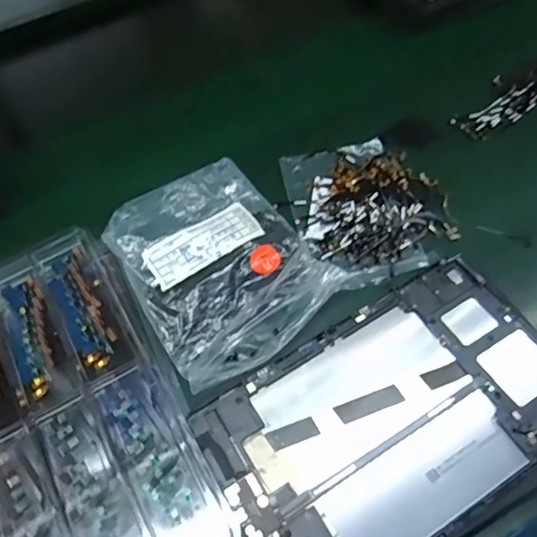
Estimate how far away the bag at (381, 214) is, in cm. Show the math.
Opposite edges: (297, 228), (445, 195)
True span ≈ 13.5 cm
Span in pixels = √((445 - 297)² + (228 - 195)²) = 152 px
Focal length ≈ 530 px
Distance = focal length · true span / span in pixels = 530 · 13.5 / 152 = 47.1 cm
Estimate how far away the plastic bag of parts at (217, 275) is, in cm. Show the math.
Opposite edges: (168, 183), (268, 361)
True span ≈ 16.6 cm
Span in pixels = √((268 - 168)² + (361 - 183)²) = 204 px
Distance = focal length · true span / span in pixels = 530 · 16.6 / 204 = 43.1 cm
